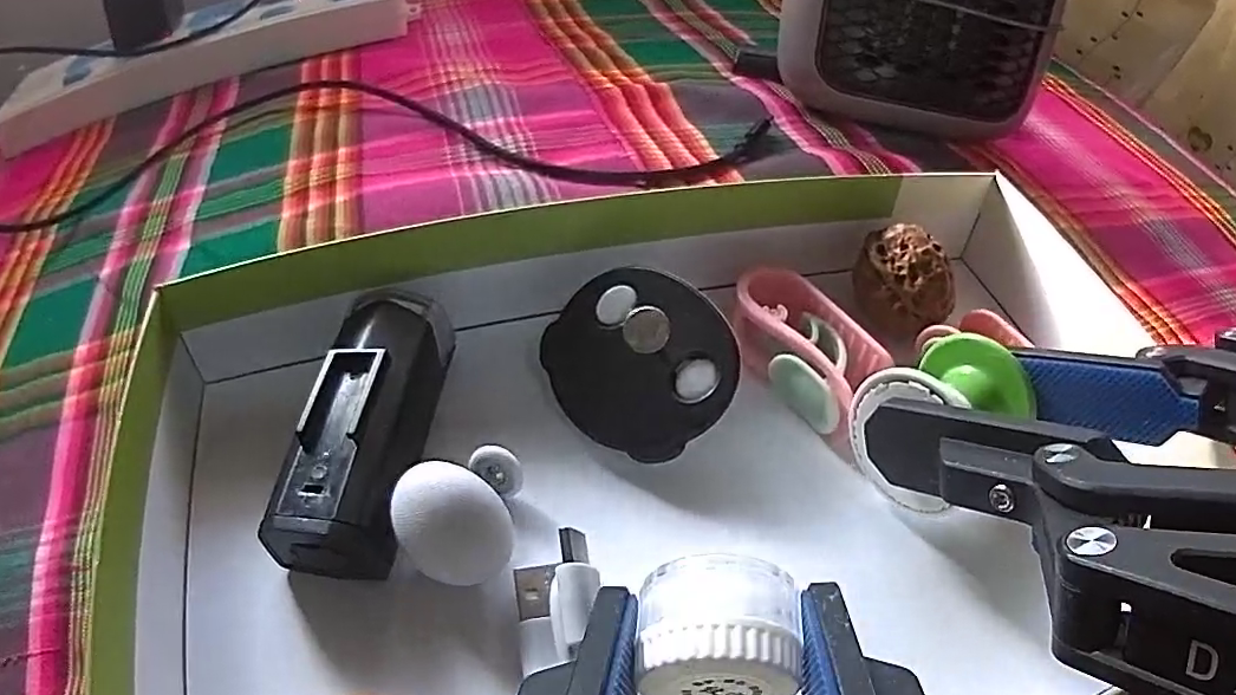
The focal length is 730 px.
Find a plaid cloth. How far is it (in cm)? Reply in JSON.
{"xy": [481, 67], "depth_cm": 29.0}
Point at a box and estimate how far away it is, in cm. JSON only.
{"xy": [162, 375], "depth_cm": 13.3}
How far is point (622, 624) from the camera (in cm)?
10.9
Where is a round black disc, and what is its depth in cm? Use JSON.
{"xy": [641, 363], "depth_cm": 16.0}
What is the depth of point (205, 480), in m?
0.14
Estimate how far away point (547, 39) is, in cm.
32.4
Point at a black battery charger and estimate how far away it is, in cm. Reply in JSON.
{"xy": [359, 446], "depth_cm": 13.2}
